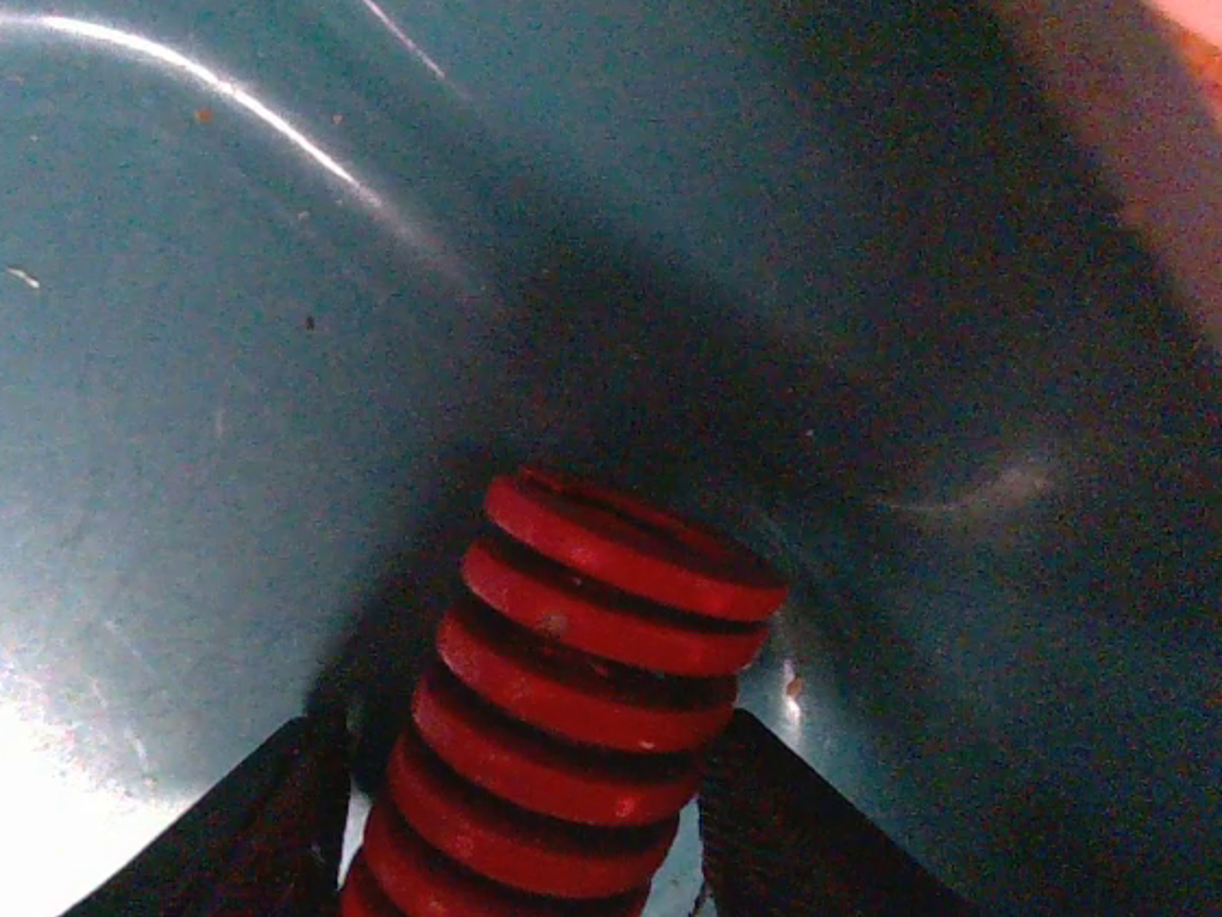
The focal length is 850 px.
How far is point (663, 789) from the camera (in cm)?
8.0
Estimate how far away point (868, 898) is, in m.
0.056
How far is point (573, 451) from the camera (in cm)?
9.2
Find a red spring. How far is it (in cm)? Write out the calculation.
Pixel: (571, 702)
Endpoints: (412, 713), (677, 811)
Span in pixels = sqrt((677 - 412)**2 + (811 - 713)**2) = 283 px
Physical span ~ 2.7 cm
Distance = focal length * physical span / span in pixels = 850 * 2.7 / 283 = 8.1 cm
